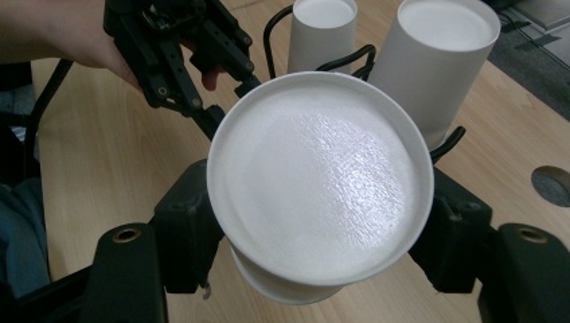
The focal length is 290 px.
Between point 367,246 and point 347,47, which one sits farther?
point 347,47

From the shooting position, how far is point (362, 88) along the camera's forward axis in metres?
0.081

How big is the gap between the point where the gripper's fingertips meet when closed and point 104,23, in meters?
0.172

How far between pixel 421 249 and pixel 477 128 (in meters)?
0.345

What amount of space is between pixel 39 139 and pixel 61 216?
0.128 metres

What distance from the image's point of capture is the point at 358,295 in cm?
27.0

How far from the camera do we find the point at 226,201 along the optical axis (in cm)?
7.1

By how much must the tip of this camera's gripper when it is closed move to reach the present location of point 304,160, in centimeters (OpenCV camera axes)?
(-0.4, -0.7, -3.7)

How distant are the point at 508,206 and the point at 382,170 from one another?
12.43 inches

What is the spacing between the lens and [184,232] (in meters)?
0.068

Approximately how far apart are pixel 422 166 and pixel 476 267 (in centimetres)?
2.8

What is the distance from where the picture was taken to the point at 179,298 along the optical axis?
0.904 ft

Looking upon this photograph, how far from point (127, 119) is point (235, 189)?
14.93 inches

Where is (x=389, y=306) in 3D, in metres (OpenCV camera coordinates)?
(0.095, 0.132, 0.264)

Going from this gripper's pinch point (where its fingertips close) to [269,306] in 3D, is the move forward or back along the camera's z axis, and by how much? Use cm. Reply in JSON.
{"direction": "forward", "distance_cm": 15.6}

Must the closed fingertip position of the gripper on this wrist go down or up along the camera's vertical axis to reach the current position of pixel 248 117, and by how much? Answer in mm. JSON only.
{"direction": "up", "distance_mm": 18}

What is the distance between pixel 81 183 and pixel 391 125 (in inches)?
14.90

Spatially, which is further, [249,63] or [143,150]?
[143,150]

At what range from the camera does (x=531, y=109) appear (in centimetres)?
36.5

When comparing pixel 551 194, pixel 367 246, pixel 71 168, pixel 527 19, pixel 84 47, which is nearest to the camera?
pixel 367 246

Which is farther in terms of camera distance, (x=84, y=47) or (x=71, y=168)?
(x=71, y=168)

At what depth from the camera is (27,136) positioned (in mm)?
387

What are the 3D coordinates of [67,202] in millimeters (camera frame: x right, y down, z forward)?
(-248, 47, 332)

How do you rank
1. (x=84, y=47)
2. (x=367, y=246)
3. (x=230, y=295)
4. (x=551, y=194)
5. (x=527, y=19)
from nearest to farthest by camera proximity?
(x=367, y=246)
(x=84, y=47)
(x=230, y=295)
(x=551, y=194)
(x=527, y=19)

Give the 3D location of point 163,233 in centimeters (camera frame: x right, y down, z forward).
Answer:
(-2.8, 1.7, 6.8)

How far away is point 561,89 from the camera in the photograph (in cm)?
114.2

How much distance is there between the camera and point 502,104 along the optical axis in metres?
0.372
